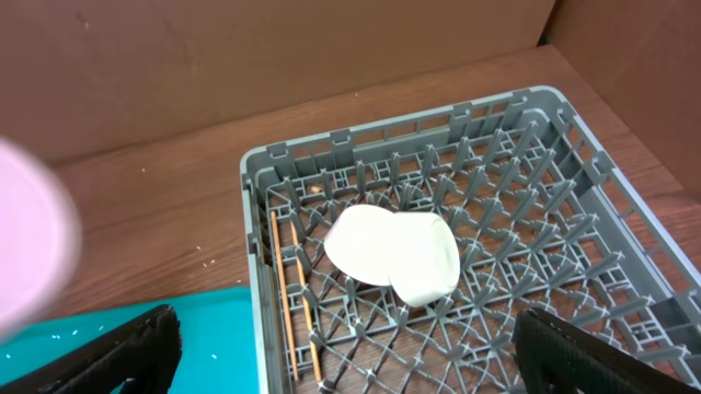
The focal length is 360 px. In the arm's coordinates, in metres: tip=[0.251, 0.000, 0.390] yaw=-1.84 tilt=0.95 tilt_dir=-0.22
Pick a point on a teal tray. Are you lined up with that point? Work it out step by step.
Teal tray: pixel (217, 370)
Spot straight below the gripper: (369, 382)
Offset right in the picture: about -0.198 m
Offset up in the picture: about 0.014 m
Picture right, in the arm's axes = (cos(yaw), sin(yaw)) = (cos(-1.84), sin(-1.84)) = (-0.266, -0.964)
Picture up, in the arm's axes = (-sin(yaw), cos(yaw)) = (0.964, -0.266)
Move = offset right * picture right + offset up * picture up = -0.198 * (-0.266, -0.964) + 0.014 * (0.964, -0.266) = (0.066, 0.187) m
New position = tip + move = (0.251, 0.000) + (0.066, 0.187) = (0.317, 0.187) m
Distance to move = sqrt(0.066^2 + 0.187^2) = 0.198 m
Lined up (within 0.02 m)? 0.198 >= 0.02, so no
